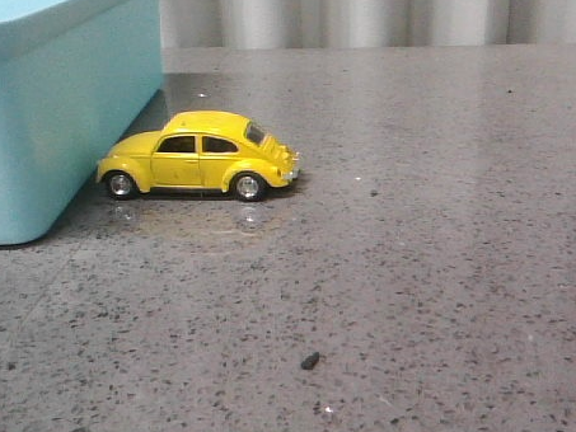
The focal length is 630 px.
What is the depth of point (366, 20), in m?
0.711
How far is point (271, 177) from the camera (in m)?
0.329
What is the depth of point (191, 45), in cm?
74.9
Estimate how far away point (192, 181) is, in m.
0.330
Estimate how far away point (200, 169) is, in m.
0.327
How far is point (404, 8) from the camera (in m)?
0.790
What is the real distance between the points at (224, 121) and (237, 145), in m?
0.016
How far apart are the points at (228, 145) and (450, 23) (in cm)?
48.3
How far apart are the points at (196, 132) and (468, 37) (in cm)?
47.7
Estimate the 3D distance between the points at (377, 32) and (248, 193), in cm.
44.3
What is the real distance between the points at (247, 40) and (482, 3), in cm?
27.3
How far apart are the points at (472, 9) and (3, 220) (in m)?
0.572
